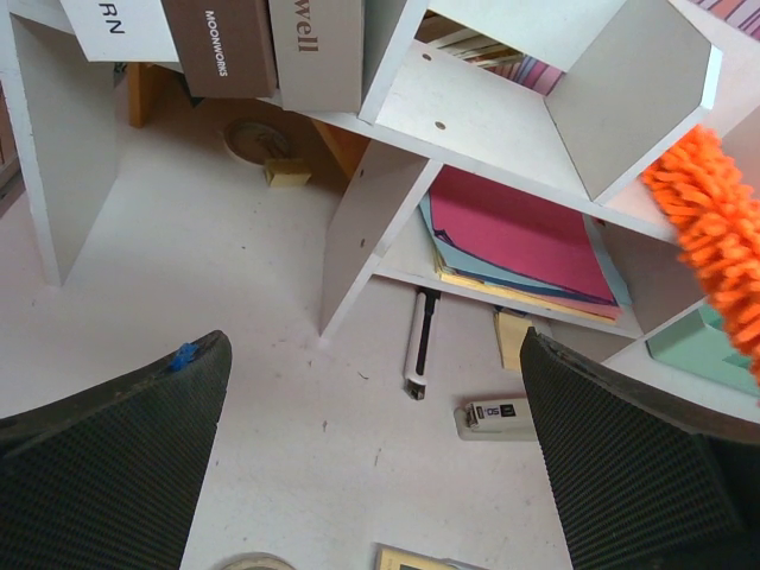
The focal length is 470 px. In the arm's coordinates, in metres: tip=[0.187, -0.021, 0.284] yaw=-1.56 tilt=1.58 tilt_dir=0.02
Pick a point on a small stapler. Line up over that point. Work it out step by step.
Small stapler: pixel (496, 418)
Spot straight below the gripper: (232, 532)
Gap right in the image ≈ 0.228 m
Gap up in the image ≈ 0.114 m
Image right, in the arm's axes = (cos(yaw), sin(yaw)) = (cos(-1.56), sin(-1.56)) = (0.011, -1.000)
Image up, in the arm's axes = (-sin(yaw), cos(yaw)) = (1.000, 0.011)
Move = gap right · image right + gap up · image up = 0.228 · (0.011, -1.000) + 0.114 · (1.000, 0.011) = (0.117, -0.227) m
Goal = tip + move = (0.187, -0.021) + (0.117, -0.227) = (0.304, -0.248) m
Length of the move = √(0.117² + (-0.227)²) = 0.255 m
Lined up before moving (within 0.02 m)? 0.255 ≥ 0.02, so no
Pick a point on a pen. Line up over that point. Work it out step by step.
Pen: pixel (418, 344)
Spot straight below the gripper: (232, 532)
Gap right in the image ≈ 0.159 m
Gap up in the image ≈ 0.197 m
Image right, in the arm's axes = (cos(yaw), sin(yaw)) = (cos(-1.56), sin(-1.56)) = (0.011, -1.000)
Image up, in the arm's axes = (-sin(yaw), cos(yaw)) = (1.000, 0.011)
Move = gap right · image right + gap up · image up = 0.159 · (0.011, -1.000) + 0.197 · (1.000, 0.011) = (0.199, -0.157) m
Goal = tip + move = (0.187, -0.021) + (0.199, -0.157) = (0.386, -0.178) m
Length of the move = √(0.199² + (-0.157)²) = 0.253 m
Lined up before moving (within 0.02 m)? 0.253 ≥ 0.02, so no
